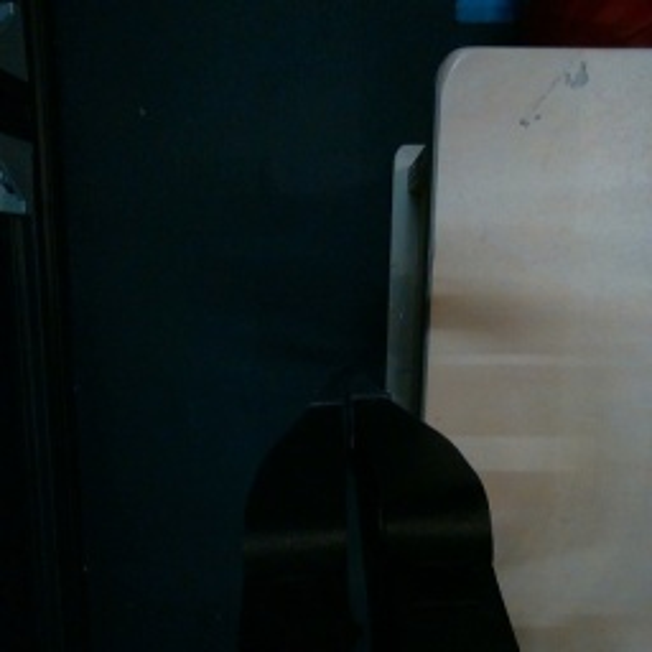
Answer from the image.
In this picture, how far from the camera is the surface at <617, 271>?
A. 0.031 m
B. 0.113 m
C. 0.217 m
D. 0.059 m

B

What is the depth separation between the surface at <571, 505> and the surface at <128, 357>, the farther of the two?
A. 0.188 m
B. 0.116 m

B

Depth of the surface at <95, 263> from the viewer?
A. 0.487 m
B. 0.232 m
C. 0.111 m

B

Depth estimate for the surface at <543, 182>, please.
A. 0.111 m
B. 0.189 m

A

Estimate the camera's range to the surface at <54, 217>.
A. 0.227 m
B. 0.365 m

A

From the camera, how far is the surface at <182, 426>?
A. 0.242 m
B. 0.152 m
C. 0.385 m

A

